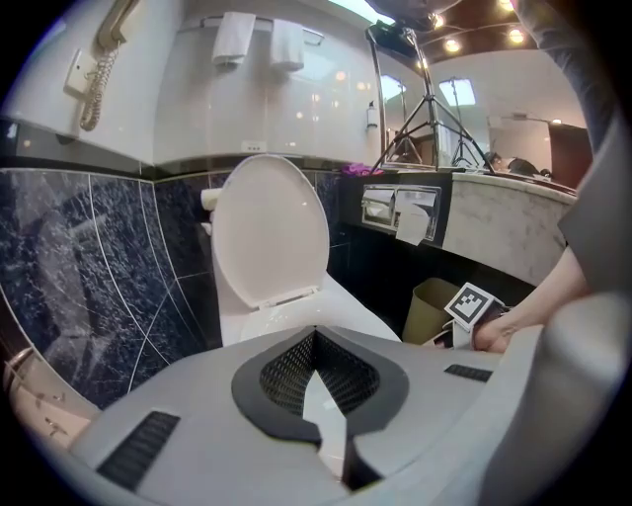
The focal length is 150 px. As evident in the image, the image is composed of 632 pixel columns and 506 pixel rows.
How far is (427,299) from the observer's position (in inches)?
26.87

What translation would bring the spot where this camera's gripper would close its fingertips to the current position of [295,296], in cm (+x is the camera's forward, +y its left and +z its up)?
(33.6, 5.8, -9.1)

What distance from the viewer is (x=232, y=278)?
38.3cm

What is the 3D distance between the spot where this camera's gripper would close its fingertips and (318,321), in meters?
0.332

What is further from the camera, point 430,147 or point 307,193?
point 430,147

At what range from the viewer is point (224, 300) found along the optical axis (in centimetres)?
44.9

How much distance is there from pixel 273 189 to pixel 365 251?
78.1cm

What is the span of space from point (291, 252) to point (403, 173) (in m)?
0.458

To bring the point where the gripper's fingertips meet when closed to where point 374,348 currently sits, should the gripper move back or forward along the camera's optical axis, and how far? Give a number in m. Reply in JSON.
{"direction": "back", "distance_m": 0.046}

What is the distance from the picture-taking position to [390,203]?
497mm

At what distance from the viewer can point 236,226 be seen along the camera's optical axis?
384 mm

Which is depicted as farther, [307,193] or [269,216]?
[307,193]

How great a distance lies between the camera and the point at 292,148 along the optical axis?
0.582 metres

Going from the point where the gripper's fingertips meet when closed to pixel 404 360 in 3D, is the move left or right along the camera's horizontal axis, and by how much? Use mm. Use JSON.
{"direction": "right", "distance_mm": 33}

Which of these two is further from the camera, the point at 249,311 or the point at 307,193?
the point at 307,193

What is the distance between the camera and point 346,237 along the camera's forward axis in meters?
0.878

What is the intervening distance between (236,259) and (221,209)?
0.469 feet

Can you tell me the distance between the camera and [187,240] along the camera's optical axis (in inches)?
19.77

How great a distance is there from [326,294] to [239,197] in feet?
1.289

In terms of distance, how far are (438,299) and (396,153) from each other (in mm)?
929

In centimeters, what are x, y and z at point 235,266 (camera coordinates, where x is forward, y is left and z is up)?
(38.8, 21.3, -4.5)

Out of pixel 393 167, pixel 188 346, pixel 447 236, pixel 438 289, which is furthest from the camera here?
pixel 393 167

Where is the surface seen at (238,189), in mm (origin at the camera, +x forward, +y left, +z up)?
(375, 204, 170)

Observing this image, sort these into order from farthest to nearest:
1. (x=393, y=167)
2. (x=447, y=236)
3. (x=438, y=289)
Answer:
(x=393, y=167) > (x=438, y=289) > (x=447, y=236)

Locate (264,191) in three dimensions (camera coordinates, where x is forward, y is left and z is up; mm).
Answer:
(412, 141, 174)

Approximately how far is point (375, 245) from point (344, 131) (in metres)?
0.743

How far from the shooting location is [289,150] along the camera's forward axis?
58.0cm
